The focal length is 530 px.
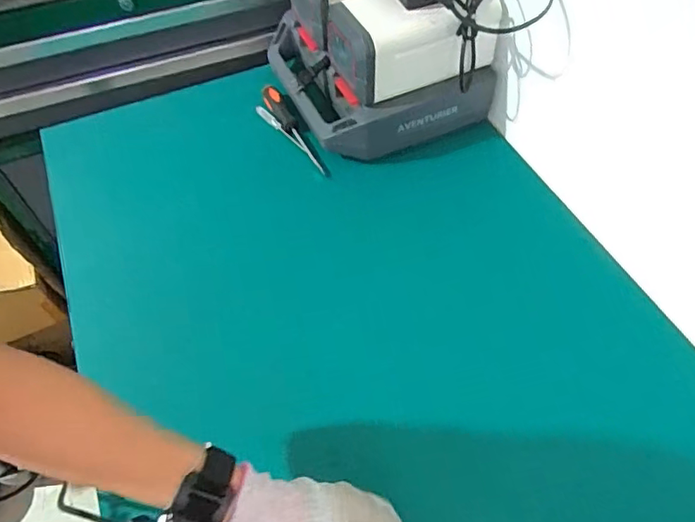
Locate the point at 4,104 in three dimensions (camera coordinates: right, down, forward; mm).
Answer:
(-524, -238, 811)

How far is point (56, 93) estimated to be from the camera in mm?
830

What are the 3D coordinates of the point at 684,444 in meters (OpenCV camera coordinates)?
(0.337, 0.183, 0.531)

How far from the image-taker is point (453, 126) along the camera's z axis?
0.73 meters

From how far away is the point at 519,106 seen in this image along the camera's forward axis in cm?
69.8

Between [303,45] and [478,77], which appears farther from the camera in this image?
[303,45]

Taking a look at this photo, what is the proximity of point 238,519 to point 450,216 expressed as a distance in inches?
20.62

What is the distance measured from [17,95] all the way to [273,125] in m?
0.39

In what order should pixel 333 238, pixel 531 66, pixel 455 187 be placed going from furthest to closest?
pixel 333 238 > pixel 455 187 > pixel 531 66

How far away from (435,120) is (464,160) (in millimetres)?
70

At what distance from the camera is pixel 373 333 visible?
86.8 cm

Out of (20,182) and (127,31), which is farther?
(20,182)

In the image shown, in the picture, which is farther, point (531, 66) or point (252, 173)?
point (252, 173)

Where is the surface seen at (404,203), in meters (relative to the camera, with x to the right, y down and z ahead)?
(0.083, -0.083, 0.770)

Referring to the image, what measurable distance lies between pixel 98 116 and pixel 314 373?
0.52 meters

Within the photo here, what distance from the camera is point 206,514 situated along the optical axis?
358mm

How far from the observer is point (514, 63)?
2.187ft

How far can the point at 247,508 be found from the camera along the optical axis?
0.36m

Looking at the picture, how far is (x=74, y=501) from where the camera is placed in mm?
1175

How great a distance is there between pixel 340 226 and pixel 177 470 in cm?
50.3

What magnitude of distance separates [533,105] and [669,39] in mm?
187

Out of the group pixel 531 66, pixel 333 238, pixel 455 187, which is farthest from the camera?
pixel 333 238

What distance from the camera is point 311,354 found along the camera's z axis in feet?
2.92
